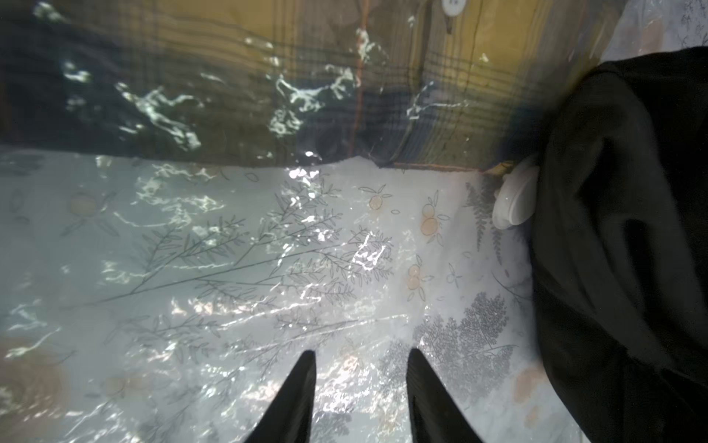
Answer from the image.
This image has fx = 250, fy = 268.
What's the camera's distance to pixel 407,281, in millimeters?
Approximately 163 mm
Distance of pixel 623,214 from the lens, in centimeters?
Approximately 12.1 cm
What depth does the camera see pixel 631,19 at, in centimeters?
Approximately 22.0 cm
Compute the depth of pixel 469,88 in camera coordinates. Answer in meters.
Approximately 0.113 m
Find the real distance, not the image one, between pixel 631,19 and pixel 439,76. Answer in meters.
Approximately 0.261 m
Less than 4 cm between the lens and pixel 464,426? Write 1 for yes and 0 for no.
0
